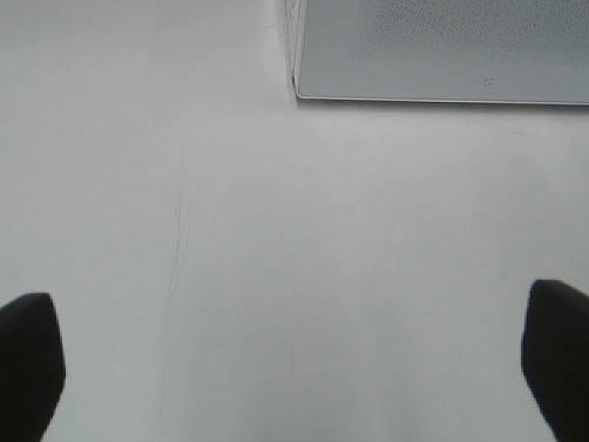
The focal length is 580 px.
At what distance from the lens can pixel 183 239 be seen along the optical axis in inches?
17.38

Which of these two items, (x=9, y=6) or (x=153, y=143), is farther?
(x=9, y=6)

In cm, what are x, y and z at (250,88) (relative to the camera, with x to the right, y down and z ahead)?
(-4.3, -12.9, 55.5)

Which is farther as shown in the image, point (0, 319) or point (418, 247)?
point (418, 247)

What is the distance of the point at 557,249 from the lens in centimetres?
45.1

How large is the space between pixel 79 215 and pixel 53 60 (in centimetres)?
20.6

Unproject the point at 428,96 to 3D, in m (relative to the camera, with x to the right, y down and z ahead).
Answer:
(0.126, -0.117, 0.537)

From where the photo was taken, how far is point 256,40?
604 millimetres

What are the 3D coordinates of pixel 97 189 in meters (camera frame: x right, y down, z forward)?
(-0.158, -0.026, 0.468)

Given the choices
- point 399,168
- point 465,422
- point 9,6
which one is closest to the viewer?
point 465,422

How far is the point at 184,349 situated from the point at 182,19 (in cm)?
38.8

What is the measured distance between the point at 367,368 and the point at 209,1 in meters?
0.456

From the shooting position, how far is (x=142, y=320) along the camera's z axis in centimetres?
39.8

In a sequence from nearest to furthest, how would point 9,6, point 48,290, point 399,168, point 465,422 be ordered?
point 465,422 < point 48,290 < point 399,168 < point 9,6

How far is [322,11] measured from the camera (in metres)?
0.458

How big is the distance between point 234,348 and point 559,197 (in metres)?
0.296

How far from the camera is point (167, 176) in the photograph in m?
0.480

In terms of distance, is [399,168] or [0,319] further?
[399,168]

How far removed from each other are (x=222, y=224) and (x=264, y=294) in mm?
71

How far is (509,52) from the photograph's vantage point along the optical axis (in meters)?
0.503

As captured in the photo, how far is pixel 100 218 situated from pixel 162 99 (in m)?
0.146

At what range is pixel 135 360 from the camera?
1.250ft

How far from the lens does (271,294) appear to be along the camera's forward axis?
415 millimetres
